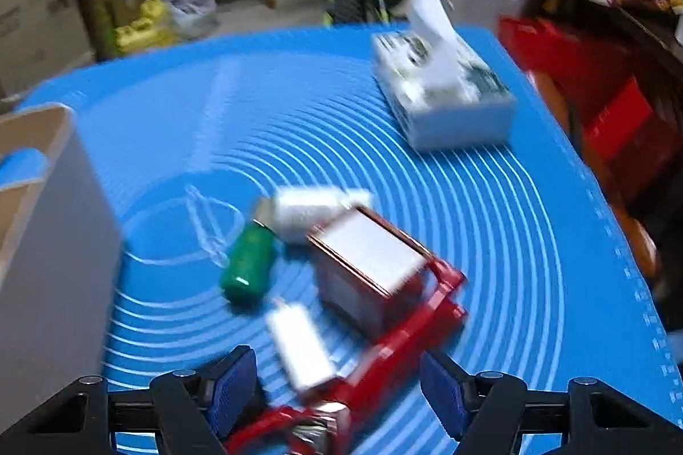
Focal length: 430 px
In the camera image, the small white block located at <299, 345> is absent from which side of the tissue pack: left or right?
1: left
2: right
2
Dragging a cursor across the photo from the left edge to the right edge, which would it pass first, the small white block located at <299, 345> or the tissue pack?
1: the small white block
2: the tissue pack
1
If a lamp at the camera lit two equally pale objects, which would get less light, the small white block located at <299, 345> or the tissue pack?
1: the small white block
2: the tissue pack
2
